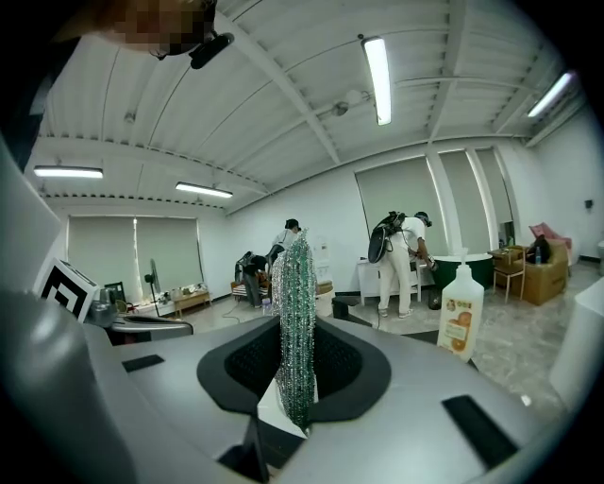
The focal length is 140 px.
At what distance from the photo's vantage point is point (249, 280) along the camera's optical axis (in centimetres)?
287.3

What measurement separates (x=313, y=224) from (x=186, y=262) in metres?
3.464

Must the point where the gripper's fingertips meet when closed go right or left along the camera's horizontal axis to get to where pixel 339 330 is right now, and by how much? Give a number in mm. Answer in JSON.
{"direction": "right", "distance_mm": 32}

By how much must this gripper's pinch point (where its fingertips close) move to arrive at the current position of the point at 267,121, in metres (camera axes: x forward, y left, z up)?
(1.407, 0.412, 1.690)

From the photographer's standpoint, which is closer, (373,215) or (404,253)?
(404,253)

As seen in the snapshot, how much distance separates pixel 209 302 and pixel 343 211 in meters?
4.014

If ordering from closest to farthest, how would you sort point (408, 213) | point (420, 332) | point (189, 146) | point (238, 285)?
point (420, 332)
point (189, 146)
point (408, 213)
point (238, 285)

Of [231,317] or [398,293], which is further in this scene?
[231,317]

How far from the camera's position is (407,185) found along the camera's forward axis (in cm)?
227.5

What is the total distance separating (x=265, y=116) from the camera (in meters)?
1.429

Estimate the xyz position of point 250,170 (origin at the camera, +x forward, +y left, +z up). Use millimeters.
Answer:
(2632, 993, 1519)

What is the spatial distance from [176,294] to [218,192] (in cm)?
261.1

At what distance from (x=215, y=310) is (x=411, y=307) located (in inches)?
148.20

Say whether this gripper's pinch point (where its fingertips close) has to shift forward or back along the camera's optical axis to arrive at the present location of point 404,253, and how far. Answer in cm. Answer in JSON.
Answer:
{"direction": "forward", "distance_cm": 136.7}

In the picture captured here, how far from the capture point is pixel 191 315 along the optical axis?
2512 mm

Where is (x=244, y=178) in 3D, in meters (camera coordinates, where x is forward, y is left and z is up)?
(2.824, 1.182, 1.455)

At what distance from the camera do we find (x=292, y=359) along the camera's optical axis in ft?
0.277

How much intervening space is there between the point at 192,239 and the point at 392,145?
523.3cm

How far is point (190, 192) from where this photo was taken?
9.017 ft

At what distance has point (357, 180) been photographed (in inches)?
107.35

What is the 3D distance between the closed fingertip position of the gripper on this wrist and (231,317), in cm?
301.5

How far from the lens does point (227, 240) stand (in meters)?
4.252

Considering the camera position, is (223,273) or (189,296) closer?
(189,296)

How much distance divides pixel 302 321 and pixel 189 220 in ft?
14.975

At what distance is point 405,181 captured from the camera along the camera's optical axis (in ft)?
7.493

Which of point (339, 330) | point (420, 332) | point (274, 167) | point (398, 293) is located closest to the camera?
point (339, 330)

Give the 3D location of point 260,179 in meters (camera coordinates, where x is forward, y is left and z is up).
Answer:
(3.047, 0.903, 1.517)
